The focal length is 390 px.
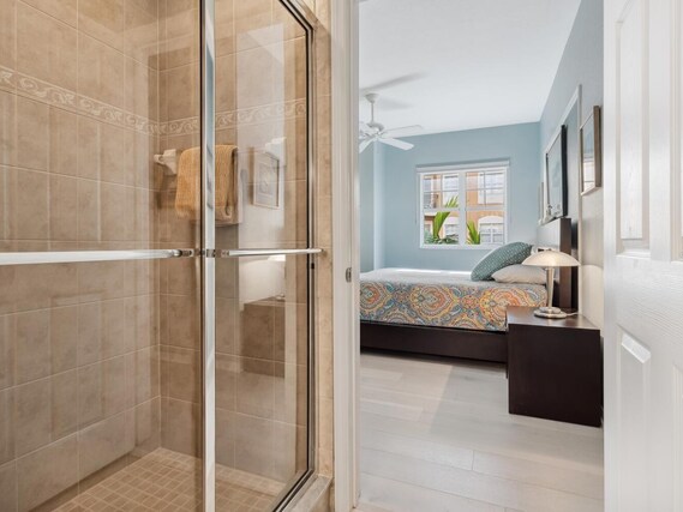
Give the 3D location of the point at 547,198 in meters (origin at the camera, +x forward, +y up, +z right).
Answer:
(4.09, 0.60, 2.16)

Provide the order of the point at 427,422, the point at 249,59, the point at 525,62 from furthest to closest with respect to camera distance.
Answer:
the point at 525,62
the point at 427,422
the point at 249,59

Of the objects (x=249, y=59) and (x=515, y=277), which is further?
(x=515, y=277)

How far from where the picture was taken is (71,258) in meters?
0.85

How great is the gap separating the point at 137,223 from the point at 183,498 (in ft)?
2.43

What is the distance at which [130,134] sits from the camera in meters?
1.10

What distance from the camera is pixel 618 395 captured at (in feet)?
3.46

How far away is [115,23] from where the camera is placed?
1.06m

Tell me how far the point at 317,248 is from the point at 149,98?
0.69 m

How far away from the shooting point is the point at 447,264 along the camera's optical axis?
589 centimetres

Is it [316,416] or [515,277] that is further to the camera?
[515,277]

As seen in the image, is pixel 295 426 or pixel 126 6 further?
pixel 295 426

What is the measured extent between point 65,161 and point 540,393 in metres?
2.39

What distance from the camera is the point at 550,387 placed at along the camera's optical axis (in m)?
2.17

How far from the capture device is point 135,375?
3.69 feet

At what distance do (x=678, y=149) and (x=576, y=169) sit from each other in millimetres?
2486

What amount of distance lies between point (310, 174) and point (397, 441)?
137cm

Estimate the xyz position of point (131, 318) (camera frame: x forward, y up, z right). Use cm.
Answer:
(111, -18, -59)

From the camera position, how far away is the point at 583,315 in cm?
256

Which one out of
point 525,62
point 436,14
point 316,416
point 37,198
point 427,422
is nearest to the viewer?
point 37,198

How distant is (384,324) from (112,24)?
8.87 ft

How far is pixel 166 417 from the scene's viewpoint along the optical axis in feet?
3.62

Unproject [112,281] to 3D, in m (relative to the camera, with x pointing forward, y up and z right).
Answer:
(1.00, -0.06, -0.58)
